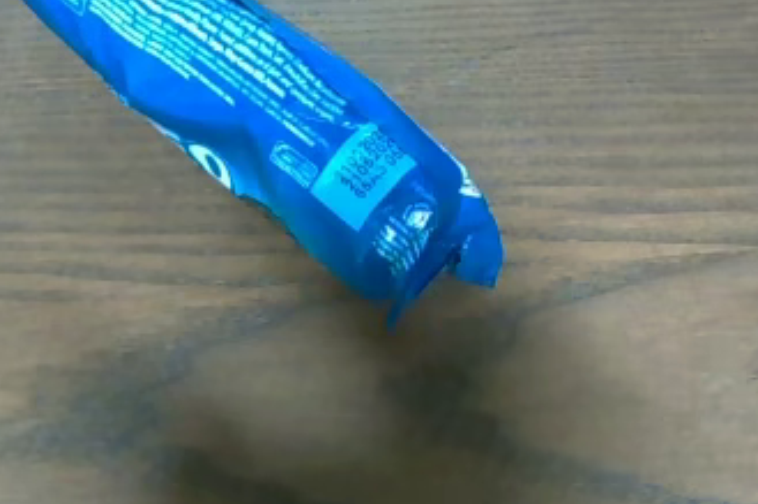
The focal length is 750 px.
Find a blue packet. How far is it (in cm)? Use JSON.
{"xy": [268, 109], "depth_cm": 19.1}
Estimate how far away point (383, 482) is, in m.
0.20
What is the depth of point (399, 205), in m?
0.18
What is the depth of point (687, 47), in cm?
24.3
